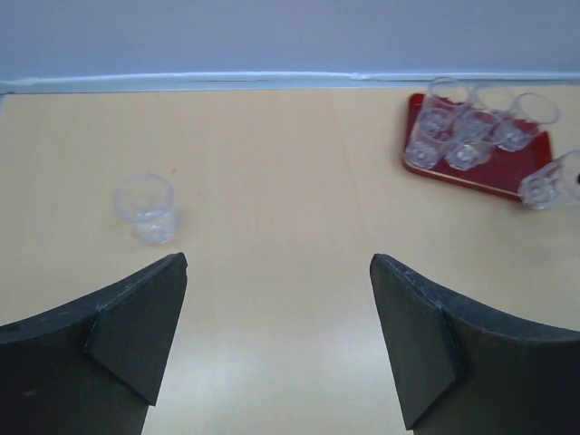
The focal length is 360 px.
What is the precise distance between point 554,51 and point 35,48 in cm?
87.8

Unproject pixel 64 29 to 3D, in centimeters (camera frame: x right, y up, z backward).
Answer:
(-32.4, 27.5, -49.9)

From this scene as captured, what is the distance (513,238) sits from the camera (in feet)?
1.605

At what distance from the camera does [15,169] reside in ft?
1.539

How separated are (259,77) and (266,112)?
3.32 inches

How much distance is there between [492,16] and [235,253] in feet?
1.841

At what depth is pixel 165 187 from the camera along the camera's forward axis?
0.476 m

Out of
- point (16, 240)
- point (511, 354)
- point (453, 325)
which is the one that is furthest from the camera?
point (16, 240)

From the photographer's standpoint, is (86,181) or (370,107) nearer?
(86,181)

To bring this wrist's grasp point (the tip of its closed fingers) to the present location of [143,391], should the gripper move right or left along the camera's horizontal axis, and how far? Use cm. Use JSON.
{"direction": "left", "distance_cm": 4.0}

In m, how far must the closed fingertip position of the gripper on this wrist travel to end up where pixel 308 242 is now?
0.310

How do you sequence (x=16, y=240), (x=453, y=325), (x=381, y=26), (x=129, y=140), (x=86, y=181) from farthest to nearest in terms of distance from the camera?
(x=381, y=26)
(x=129, y=140)
(x=86, y=181)
(x=16, y=240)
(x=453, y=325)

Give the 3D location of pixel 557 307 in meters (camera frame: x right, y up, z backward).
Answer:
(0.337, -0.108, -0.446)

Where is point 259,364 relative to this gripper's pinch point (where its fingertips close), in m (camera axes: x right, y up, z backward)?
(-0.030, -0.137, -0.233)

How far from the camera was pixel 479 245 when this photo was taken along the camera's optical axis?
48.0 cm

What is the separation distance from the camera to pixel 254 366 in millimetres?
381

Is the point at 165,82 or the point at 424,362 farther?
the point at 165,82

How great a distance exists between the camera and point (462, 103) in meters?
0.586

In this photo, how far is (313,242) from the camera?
459 millimetres

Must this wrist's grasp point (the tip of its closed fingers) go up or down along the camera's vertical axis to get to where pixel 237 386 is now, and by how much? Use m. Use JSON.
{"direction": "down", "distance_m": 0.156}

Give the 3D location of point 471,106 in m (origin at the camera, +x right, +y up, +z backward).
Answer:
(0.301, 0.195, -0.590)

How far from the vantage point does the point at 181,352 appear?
0.380 meters

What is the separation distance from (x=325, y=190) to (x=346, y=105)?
0.178 m

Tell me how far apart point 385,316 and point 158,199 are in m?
0.399

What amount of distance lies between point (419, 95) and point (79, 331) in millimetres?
618

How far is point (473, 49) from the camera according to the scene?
624mm

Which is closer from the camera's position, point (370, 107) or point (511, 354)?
point (511, 354)
